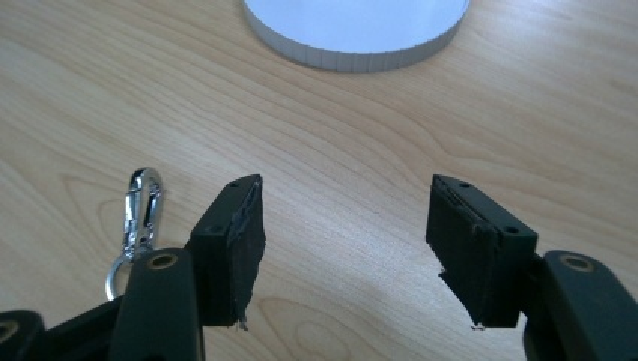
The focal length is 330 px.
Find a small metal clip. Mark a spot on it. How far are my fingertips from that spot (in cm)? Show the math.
Where the fingertips would meet: pixel (344, 199), depth ≈ 11.2 cm
Small metal clip: pixel (140, 227), depth ≈ 15.2 cm
Forward = object depth − fingertip depth = 15.2 − 11.2 = 4.0 cm
Right of the fingertips ≈ -9.2 cm
Down from the fingertips ≈ 1.6 cm
Straight-line distance = √(forward² + right² + down²) = √(4.0² + (-9.2)² + 1.6²) = 10.2 cm
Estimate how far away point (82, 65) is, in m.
0.22
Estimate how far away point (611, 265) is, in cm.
15.8
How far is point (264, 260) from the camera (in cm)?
15.7
